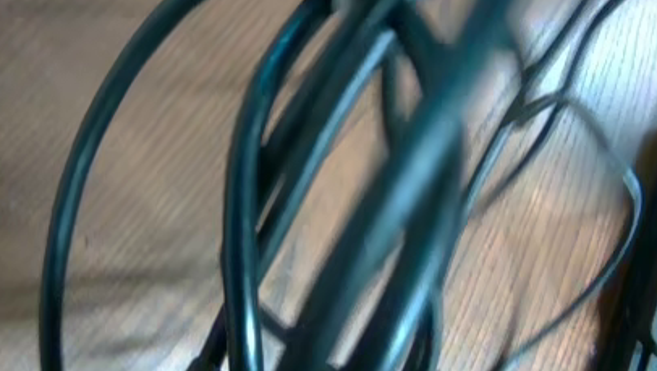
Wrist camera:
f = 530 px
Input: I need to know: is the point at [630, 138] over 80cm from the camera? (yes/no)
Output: no
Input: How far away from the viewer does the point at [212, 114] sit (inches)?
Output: approx. 10.2in
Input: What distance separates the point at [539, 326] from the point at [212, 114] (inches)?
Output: approx. 8.9in
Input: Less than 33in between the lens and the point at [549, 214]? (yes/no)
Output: yes
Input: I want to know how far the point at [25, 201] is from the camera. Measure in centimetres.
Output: approx. 20.8cm
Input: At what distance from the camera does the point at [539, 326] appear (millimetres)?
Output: approx. 322mm
